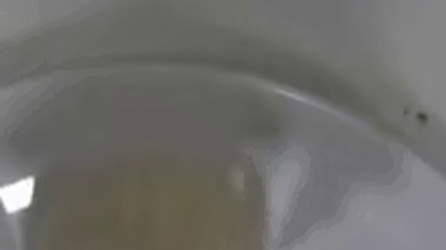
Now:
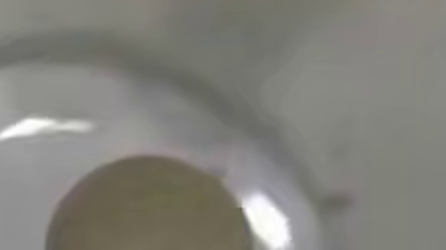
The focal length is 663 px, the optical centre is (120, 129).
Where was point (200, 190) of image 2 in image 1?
moved
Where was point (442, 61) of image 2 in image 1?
out of view
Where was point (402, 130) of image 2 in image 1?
out of view
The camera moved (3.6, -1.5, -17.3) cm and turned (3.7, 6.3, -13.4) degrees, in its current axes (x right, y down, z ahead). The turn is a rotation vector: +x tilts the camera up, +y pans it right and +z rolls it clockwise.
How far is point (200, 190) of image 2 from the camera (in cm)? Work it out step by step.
Match in image 1: it moved, so can't triangulate
Depth by eye ~ 22.4 cm
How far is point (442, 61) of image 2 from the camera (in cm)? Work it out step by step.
Match in image 1: out of view, so can't triangulate
Depth by eye ~ 41.7 cm
